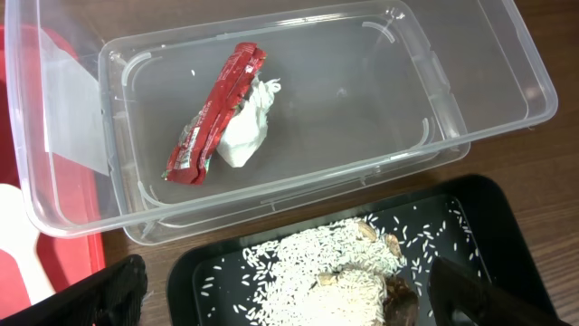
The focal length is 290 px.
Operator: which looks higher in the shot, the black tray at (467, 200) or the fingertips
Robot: the black tray at (467, 200)
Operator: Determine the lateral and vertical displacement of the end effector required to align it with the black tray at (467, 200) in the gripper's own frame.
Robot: right by 16.1 centimeters, down by 6.9 centimeters
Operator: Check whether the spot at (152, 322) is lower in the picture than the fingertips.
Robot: yes
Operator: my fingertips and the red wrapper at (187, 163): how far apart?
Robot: approximately 13.8 centimeters
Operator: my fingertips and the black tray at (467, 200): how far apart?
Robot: approximately 23.4 centimeters
